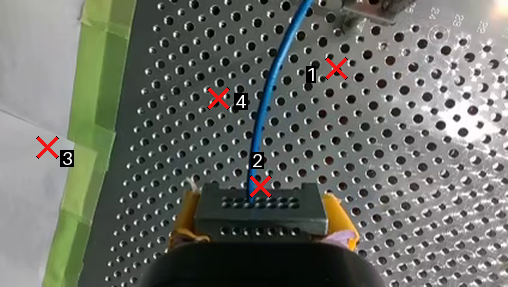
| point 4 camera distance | 0.344 m. |
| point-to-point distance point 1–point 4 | 0.112 m. |
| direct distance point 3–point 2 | 0.233 m. |
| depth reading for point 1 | 0.325 m. |
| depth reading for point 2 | 0.359 m. |
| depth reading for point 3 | 0.389 m. |
